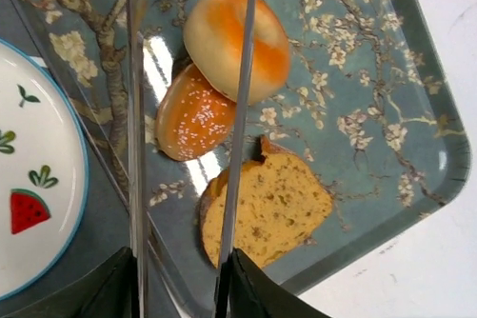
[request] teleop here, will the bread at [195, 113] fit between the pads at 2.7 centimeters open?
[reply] No.
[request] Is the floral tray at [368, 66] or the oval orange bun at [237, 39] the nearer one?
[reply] The oval orange bun.
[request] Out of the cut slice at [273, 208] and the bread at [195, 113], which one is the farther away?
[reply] The cut slice.
